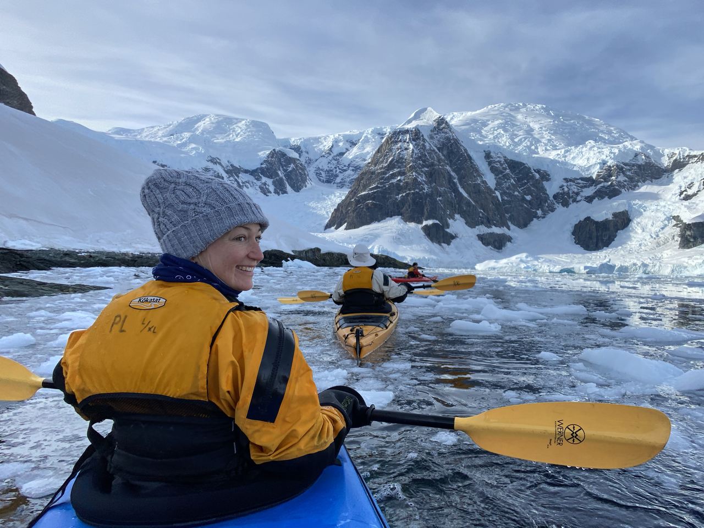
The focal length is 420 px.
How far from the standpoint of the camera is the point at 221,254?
63.3 inches

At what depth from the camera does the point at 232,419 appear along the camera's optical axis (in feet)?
4.61

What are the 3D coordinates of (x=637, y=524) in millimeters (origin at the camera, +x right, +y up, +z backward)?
(1504, -1373, -2221)

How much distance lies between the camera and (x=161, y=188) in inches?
63.9

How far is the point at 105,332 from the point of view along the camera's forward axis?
4.53 ft

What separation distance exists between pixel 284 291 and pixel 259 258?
13242mm

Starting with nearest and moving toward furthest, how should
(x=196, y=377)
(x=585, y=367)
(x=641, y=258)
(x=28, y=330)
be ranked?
1. (x=196, y=377)
2. (x=585, y=367)
3. (x=28, y=330)
4. (x=641, y=258)

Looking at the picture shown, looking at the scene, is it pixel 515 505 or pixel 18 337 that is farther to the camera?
pixel 18 337

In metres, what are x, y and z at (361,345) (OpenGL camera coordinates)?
(0.12, -1.09, -5.65)

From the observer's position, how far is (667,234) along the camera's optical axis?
258 ft

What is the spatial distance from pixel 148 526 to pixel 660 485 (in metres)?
2.89

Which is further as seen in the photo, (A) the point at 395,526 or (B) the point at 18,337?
(B) the point at 18,337

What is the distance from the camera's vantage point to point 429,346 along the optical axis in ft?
21.7

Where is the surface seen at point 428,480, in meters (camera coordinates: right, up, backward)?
(0.48, -1.35, -2.62)

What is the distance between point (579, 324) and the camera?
9055 millimetres

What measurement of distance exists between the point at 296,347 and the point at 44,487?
1.98m

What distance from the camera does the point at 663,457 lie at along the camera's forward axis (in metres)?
2.95

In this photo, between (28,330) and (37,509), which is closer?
(37,509)

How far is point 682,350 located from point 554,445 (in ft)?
18.7

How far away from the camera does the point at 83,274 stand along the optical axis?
1683 centimetres

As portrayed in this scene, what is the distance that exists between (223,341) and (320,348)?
5.10m

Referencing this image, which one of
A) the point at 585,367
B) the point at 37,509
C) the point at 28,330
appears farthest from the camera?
the point at 28,330

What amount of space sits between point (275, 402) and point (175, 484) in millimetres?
455
